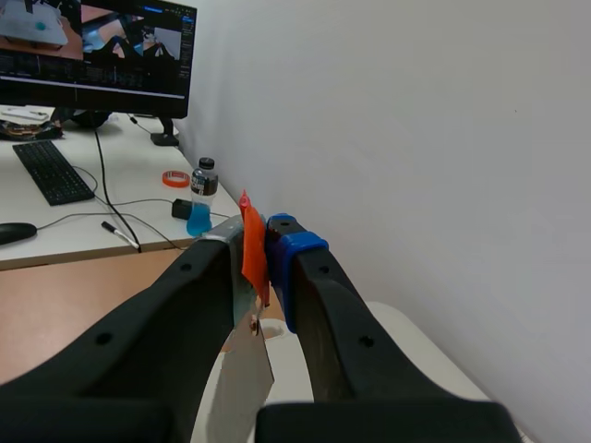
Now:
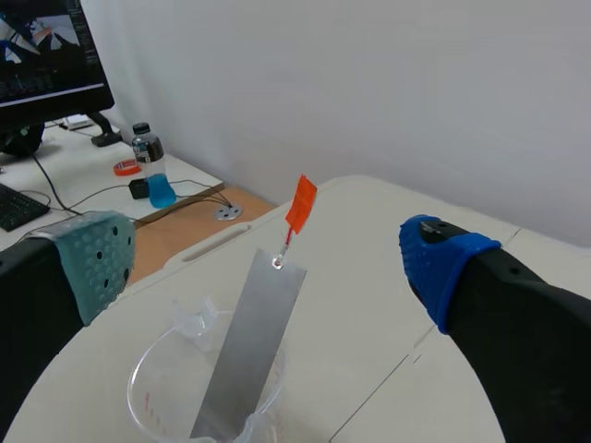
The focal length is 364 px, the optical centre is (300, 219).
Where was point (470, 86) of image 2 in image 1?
[521, 281]
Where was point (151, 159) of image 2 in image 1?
[204, 193]
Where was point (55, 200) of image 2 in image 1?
[102, 190]
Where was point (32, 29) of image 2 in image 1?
[146, 37]
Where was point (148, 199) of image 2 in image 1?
[185, 223]
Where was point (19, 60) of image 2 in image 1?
[123, 55]
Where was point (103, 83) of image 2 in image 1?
[185, 96]
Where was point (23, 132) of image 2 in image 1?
[97, 111]
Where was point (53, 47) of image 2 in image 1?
[156, 54]
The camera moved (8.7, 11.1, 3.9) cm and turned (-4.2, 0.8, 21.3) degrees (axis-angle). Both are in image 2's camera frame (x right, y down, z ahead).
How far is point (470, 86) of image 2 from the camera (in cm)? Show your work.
Match in image 1: (521, 281)
Lens distortion: small
Corrected for the turn = (521, 281) rotated by (4.2, -0.8, -21.3) degrees = (516, 172)
Shift in y = 172 − 86 = 86 px
Pixels from centre = 172 − 219 = -47 px
Depth = (focal length × move down − pixels from centre × move ahead) / shift = (364 × 11.1 − (-47) × 3.9) / 86 = (4040.4 − (-183.3)) / 86 = 4223.7 / 86 = 49.1 cm
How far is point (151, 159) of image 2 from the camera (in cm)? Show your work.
Match in image 1: (204, 193)
Lens distortion: small
Corrected for the turn = (204, 193) rotated by (4.2, -0.8, -21.3) degrees = (190, 205)
Shift in y = 205 − 159 = 46 px
Pixels from centre = 205 − 219 = -14 px
Depth = (focal length × move down − pixels from centre × move ahead) / shift = (364 × 11.1 − (-14) × 3.9) / 46 = (4040.4 − (-54.6)) / 46 = 4095 / 46 = 89.0 cm
